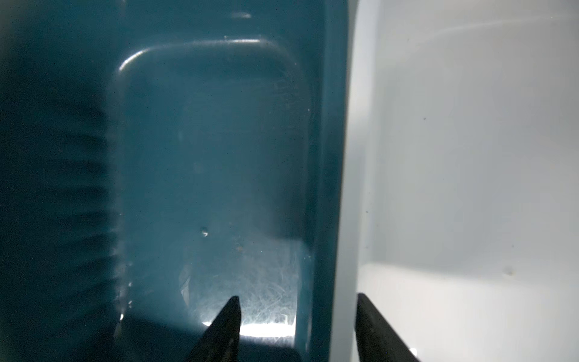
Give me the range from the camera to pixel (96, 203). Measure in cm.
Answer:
about 14.9 centimetres
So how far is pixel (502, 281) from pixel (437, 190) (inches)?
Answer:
about 2.1 inches
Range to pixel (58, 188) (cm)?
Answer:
about 13.3 centimetres
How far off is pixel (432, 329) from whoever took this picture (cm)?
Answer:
about 11.2 centimetres
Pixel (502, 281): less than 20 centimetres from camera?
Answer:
yes
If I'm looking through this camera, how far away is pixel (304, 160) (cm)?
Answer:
about 12.5 centimetres
